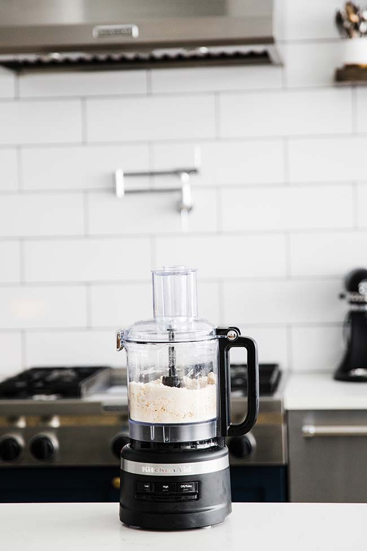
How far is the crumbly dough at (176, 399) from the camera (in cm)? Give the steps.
Endpoints: (128, 404), (217, 396)
Real span ≈ 19.2 cm
Span in pixels = √((217 - 128)² + (404 - 396)²) = 89 px
Focal length ≈ 1360 px
Distance from the camera = focal length × real span / span in pixels = 1360 × 19.2 / 89 = 293.4 cm
